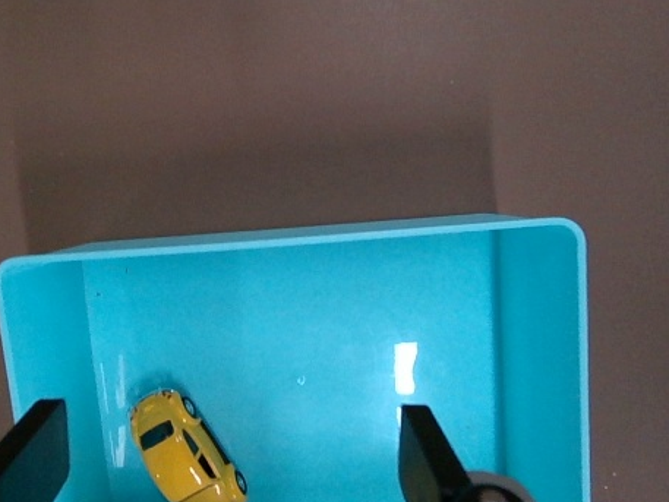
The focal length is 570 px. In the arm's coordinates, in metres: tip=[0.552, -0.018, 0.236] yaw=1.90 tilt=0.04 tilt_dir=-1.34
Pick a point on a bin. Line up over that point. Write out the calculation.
Bin: at (434, 296)
Where the gripper would land: (270, 255)
Offset right in the picture ≈ 0.116 m
Offset up in the picture ≈ -0.030 m
Picture right, in the arm's axes = (cos(yaw), sin(yaw)) = (cos(1.90), sin(1.90)) = (-0.323, 0.946)
Picture up, in the arm's axes = (-sin(yaw), cos(yaw)) = (-0.946, -0.323)
Move = offset right × picture right + offset up × picture up = 0.116 × (-0.323, 0.946) + (-0.030) × (-0.946, -0.323) = (-0.009, 0.119) m
New position = tip + move = (0.552, -0.018) + (-0.009, 0.119) = (0.543, 0.101) m
Length of the move = √((-0.009)² + 0.119²) = 0.119 m
Already lined up (within 0.02 m)? 0.119 ≥ 0.02, so no
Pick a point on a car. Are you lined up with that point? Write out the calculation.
Car: at (189, 457)
Where the gripper would land: (270, 255)
Offset right in the picture ≈ -0.055 m
Offset up in the picture ≈ -0.130 m
Picture right, in the arm's axes = (cos(yaw), sin(yaw)) = (cos(1.90), sin(1.90)) = (-0.323, 0.946)
Picture up, in the arm's axes = (-sin(yaw), cos(yaw)) = (-0.946, -0.323)
Move = offset right × picture right + offset up × picture up = -0.055 × (-0.323, 0.946) + (-0.130) × (-0.946, -0.323) = (0.141, -0.010) m
New position = tip + move = (0.552, -0.018) + (0.141, -0.010) = (0.693, -0.028) m
Length of the move = √(0.141² + (-0.010)²) = 0.141 m
Lined up (within 0.02 m)? 0.141 ≥ 0.02, so no
